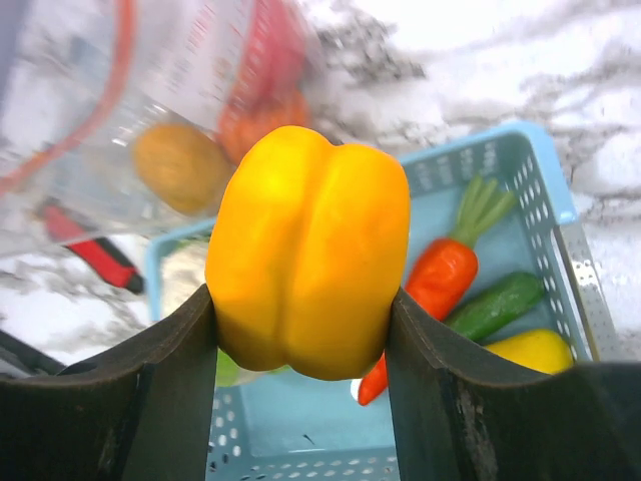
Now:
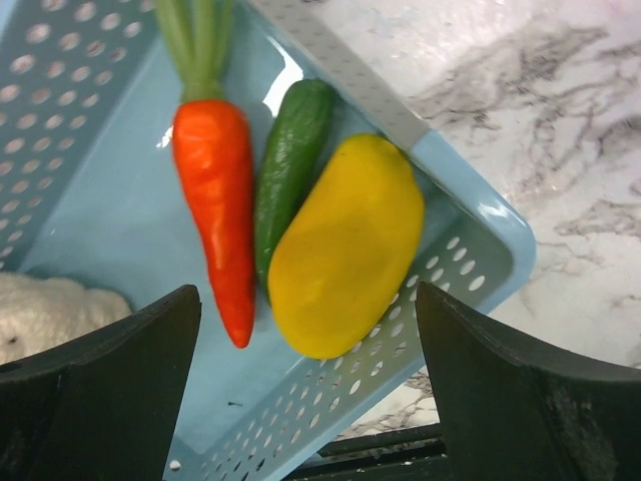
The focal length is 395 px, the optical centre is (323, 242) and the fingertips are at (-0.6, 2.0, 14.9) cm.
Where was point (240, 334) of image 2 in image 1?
[368, 395]
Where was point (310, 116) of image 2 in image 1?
[524, 299]
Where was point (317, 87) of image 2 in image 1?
[539, 285]
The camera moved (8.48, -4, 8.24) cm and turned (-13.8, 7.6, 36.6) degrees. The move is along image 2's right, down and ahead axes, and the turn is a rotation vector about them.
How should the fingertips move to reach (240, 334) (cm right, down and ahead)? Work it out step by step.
Match in image 1: (368, 395)
Lens distortion: small
Corrected for the turn = (368, 395) rotated by (13.8, -7.6, -36.6) degrees = (366, 261)
Parallax in x = 366 - 240 = 126 px
Pixels from centre = 366 - 323 = 43 px
Depth = (focal length * move right - pixels from centre * move ahead) / parallax = (395 * 8.48 - 43 * 8.24) / 126 = (3349.6 - 354.32) / 126 = 2995.28 / 126 = 23.8 cm
Right of the camera = (x - centre x) * depth / focal length = (240 - 323) * 23.8 / 395 = -5.0 cm
Down from the camera = (y - centre y) * depth / focal length = (334 - 242) * 23.8 / 395 = 5.5 cm
From the fingertips = (right, down, depth) - fingertips = (-5.0, 5.5, 23.8) - (-0.6, 2.0, 14.9) = (-4.4, 3.5, 8.9) cm
Between the fingers? no
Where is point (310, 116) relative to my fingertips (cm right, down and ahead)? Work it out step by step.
Match in image 1: (524, 299)
Lens distortion: small
Corrected for the turn = (524, 299) rotated by (13.8, -7.6, -36.6) degrees = (435, 97)
Parallax in x = 435 - 310 = 125 px
Pixels from centre = 435 - 323 = 112 px
Depth = (focal length * move right - pixels from centre * move ahead) / parallax = (395 * 8.48 - 112 * 8.24) / 125 = (3349.6 - 922.88) / 125 = 2426.72 / 125 = 19.4 cm
Right of the camera = (x - centre x) * depth / focal length = (310 - 323) * 19.4 / 395 = -0.6 cm
Down from the camera = (y - centre y) * depth / focal length = (116 - 242) * 19.4 / 395 = -6.2 cm
From the fingertips = (right, down, depth) - fingertips = (-0.6, -6.2, 19.4) - (-0.6, 2.0, 14.9) = (0.0, -8.2, 4.5) cm
Between the fingers? no
